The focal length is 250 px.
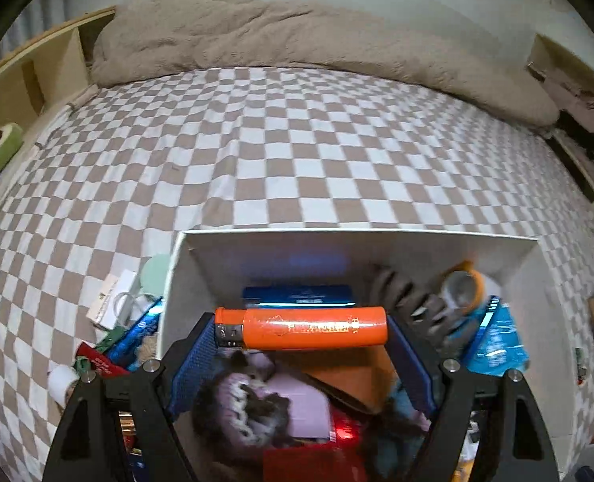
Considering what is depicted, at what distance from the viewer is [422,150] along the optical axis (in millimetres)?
393

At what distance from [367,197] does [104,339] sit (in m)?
0.341

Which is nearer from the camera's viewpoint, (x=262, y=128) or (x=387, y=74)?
(x=262, y=128)

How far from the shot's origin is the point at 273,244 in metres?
0.137

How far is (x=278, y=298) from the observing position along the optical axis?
17.1cm

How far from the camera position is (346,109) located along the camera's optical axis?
43.7cm

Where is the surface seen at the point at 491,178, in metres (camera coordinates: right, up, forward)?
(0.417, 0.139, 0.390)

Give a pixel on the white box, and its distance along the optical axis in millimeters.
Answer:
(381, 245), 148 millimeters

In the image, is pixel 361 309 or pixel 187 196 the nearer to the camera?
pixel 361 309

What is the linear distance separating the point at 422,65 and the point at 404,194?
585 millimetres

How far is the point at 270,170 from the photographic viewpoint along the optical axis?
32.2cm

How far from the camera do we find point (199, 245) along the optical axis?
0.427 ft

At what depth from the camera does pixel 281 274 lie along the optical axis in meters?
0.163

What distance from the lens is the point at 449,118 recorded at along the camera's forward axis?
51.5cm

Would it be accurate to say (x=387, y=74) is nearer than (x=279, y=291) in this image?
No

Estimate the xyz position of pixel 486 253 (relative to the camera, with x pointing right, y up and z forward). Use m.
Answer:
(0.164, -0.009, 0.165)

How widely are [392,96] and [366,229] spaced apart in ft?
1.904

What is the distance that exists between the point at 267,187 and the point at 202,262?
0.181 meters

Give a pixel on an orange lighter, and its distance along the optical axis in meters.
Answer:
(313,328), 0.104 meters
